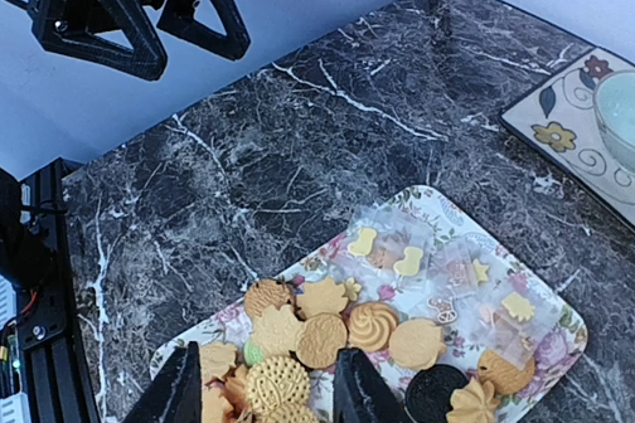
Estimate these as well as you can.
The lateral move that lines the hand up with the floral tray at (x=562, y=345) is 9 in to the right.
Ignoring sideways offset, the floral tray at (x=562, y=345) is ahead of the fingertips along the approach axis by 4 in.
